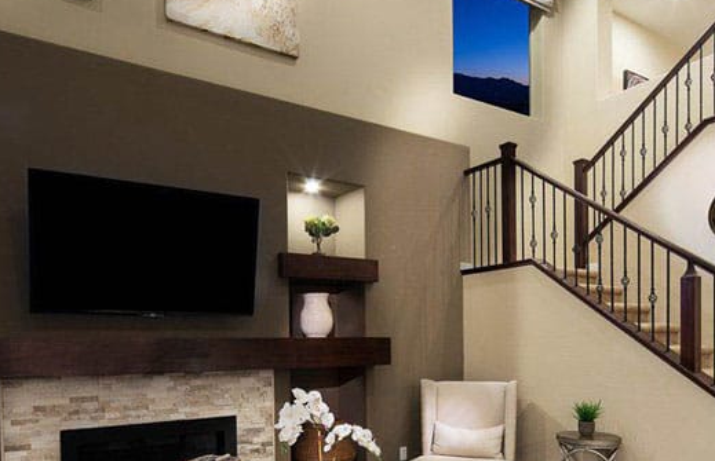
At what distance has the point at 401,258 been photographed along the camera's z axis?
17.3 feet

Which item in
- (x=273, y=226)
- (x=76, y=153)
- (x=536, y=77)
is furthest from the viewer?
(x=536, y=77)

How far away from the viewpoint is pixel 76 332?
12.0 ft

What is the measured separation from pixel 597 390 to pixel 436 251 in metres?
1.79

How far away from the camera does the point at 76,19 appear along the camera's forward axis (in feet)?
13.4

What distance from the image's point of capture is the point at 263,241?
4.48m

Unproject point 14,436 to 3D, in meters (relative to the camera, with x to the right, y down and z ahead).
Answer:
(-1.97, 1.18, 3.34)

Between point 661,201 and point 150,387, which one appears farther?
point 661,201

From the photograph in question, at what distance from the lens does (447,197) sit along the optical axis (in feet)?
18.7

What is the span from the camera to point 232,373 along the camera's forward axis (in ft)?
13.8

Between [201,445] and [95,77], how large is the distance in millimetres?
2527

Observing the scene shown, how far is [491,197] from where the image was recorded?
5.91 metres

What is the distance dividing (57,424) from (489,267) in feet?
11.8

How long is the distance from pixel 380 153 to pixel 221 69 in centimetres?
148

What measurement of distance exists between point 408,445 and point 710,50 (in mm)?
6211

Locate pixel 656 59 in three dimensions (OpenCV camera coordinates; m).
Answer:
(4.03, -2.29, 8.61)

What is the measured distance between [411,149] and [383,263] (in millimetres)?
1083

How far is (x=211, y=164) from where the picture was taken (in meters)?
4.33

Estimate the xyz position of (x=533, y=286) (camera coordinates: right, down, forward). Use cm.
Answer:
(142, 46, 497)

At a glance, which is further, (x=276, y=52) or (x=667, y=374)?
(x=276, y=52)

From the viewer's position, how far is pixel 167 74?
13.9 feet

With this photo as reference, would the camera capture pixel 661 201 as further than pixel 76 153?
Yes

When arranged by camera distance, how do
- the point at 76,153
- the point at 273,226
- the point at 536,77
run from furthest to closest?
the point at 536,77 → the point at 273,226 → the point at 76,153
